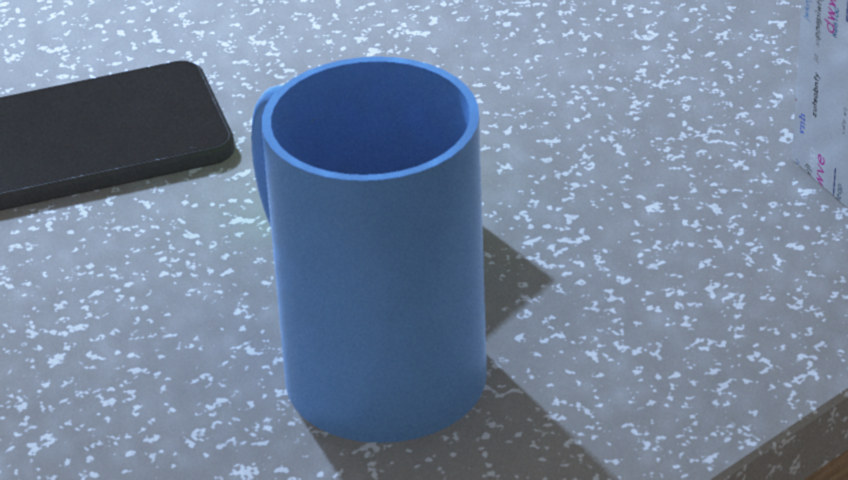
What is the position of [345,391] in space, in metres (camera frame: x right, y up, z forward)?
(-0.027, -0.052, 0.866)

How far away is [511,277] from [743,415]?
0.369 ft

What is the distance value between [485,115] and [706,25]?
114 millimetres

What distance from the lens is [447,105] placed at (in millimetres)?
861

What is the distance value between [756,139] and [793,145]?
0.070ft

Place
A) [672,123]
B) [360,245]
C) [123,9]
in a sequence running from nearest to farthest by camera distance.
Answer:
[360,245]
[672,123]
[123,9]

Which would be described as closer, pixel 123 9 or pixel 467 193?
pixel 467 193

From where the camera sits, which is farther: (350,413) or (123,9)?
(123,9)

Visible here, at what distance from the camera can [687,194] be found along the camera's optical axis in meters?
0.98

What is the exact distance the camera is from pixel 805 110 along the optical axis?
97.8 cm

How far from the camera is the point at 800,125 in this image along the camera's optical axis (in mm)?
985

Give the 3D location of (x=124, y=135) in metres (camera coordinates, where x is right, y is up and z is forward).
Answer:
(-0.120, 0.042, 1.017)

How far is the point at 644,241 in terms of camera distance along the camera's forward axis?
962 millimetres

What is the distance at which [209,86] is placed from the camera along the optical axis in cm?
104.4

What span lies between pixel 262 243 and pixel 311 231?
0.469 ft

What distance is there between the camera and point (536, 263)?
954 mm

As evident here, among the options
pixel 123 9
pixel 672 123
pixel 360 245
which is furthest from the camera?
pixel 123 9

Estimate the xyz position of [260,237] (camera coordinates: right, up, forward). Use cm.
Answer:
(-6.3, 0.1, 97.3)

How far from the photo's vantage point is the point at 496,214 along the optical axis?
0.98 m

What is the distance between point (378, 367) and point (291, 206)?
0.07 m

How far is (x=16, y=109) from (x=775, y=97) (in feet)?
1.01

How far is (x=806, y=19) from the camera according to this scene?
3.138 feet
